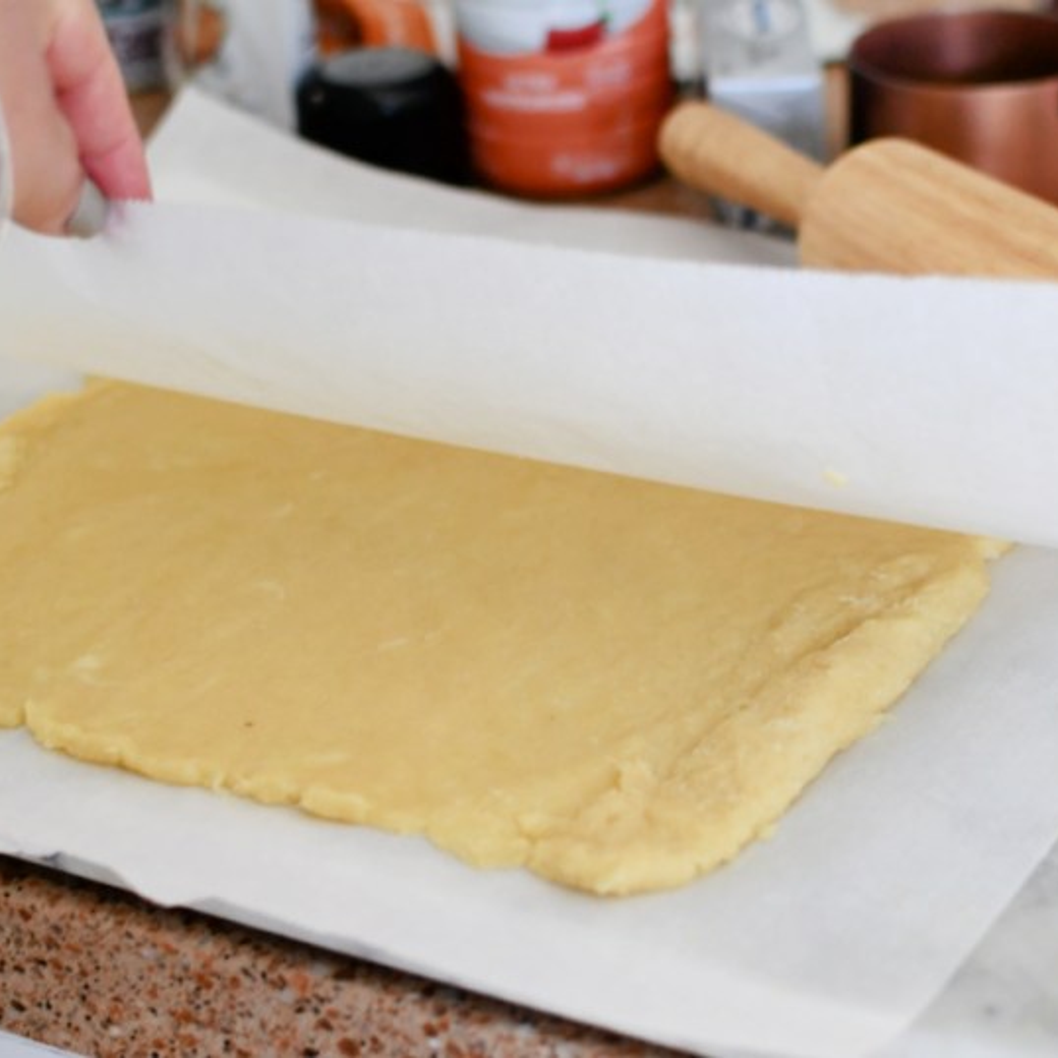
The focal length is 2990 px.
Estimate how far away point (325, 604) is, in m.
0.80
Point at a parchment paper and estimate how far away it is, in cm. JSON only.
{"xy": [624, 360], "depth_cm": 77.0}
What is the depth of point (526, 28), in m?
1.04
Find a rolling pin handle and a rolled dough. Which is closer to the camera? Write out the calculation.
Rolling pin handle: at (736, 162), depth: about 98.5 cm
Rolled dough: at (390, 626), depth: about 79.1 cm
Depths: 79.1 < 98.5
Closer: rolled dough
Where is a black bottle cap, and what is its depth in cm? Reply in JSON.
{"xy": [386, 111], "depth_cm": 108.0}
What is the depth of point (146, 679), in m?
0.78
